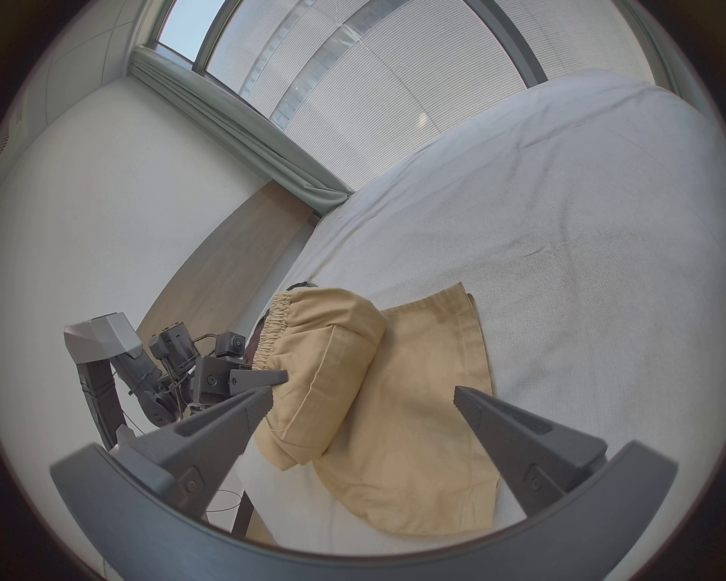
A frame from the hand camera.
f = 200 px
**Question:** Kindly provide the distance between the spot at pixel (361, 309) and the spot at pixel (379, 351). [inches] Answer in JSON.
**Answer:** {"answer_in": 3.4}

**Question:** Which of the spot at pixel (371, 356) or the spot at pixel (330, 199) is the shorter distance from the camera? Answer in JSON.
**Answer:** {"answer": "spot at pixel (371, 356)"}

**Question:** What's the camera's distance to the spot at pixel (379, 351)? [inches] Answer in JSON.
**Answer:** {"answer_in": 10.3}

**Question:** Which lies at a shorter distance from the camera: the spot at pixel (361, 309) or the spot at pixel (305, 166)? Answer in JSON.
**Answer:** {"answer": "spot at pixel (361, 309)"}

**Question:** Please give distance of the spot at pixel (305, 166) from the spot at pixel (371, 321). [inches] Answer in JSON.
**Answer:** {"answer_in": 49.9}

**Question:** Taking depth into account, what's the distance between the spot at pixel (330, 199) and the spot at pixel (371, 356)? [inches] Answer in JSON.
**Answer:** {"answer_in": 48.6}

**Question:** Please tell me the depth of the spot at pixel (371, 321) as seen from the camera. [inches] Answer in JSON.
**Answer:** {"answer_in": 8.7}

